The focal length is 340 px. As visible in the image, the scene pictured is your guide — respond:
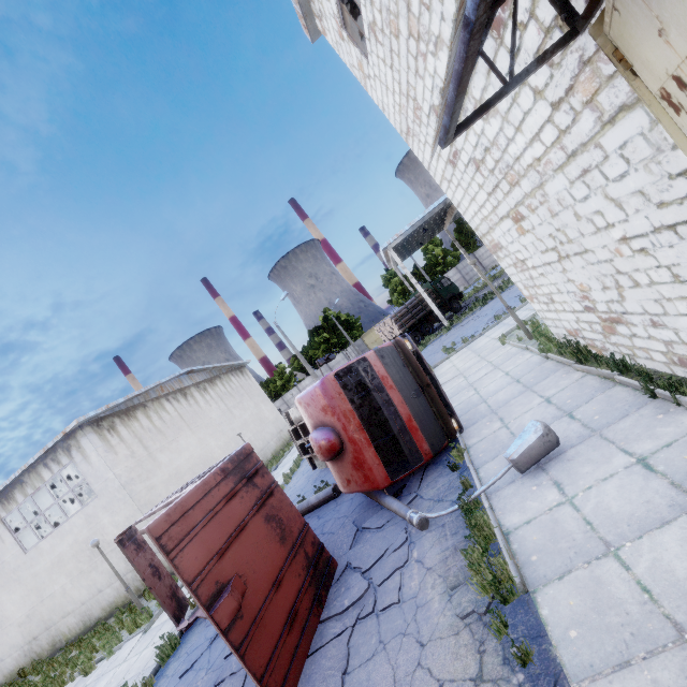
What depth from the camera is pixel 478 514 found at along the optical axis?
16.4ft

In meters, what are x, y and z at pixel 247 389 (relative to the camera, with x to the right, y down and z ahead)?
(-8.21, 3.90, 29.34)

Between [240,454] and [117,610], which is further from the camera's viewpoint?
[117,610]

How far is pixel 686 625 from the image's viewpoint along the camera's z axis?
277 cm

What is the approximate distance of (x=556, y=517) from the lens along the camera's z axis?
452 centimetres

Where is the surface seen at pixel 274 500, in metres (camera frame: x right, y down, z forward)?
(-1.34, 3.04, 6.64)

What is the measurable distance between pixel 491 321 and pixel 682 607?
16.8m

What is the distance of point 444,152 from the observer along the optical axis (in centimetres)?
755

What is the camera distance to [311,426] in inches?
344

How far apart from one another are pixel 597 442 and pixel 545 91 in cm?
484

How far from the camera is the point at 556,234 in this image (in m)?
5.73

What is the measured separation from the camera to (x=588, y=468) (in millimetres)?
4902

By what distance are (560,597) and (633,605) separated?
0.66 m

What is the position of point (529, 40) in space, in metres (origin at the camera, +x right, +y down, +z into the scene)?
(1.96, -3.20, 3.62)

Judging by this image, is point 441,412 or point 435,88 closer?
point 435,88

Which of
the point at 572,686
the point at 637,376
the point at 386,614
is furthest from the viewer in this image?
the point at 637,376

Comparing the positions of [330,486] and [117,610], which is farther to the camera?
[117,610]

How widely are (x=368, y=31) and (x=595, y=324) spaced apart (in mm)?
7331

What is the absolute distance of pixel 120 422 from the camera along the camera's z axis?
17344 mm

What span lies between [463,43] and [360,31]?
8.05 meters

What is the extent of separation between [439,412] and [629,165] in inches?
245

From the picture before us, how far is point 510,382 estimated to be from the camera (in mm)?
9484

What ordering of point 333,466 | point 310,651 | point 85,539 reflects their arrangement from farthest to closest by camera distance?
point 85,539 → point 333,466 → point 310,651
